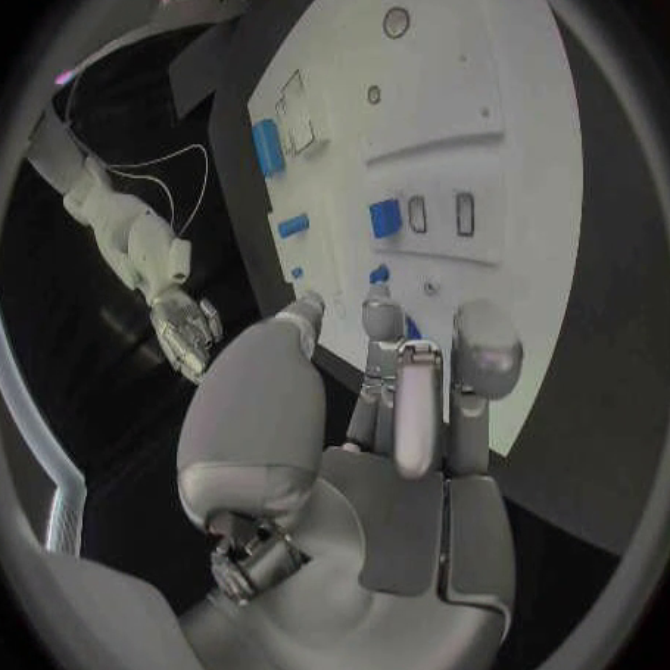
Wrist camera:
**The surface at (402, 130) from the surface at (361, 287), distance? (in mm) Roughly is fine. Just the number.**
142

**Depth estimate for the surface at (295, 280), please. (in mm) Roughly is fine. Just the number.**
326

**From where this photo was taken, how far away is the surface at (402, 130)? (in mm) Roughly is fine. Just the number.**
111

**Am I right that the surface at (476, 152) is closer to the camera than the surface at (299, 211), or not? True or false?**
True.

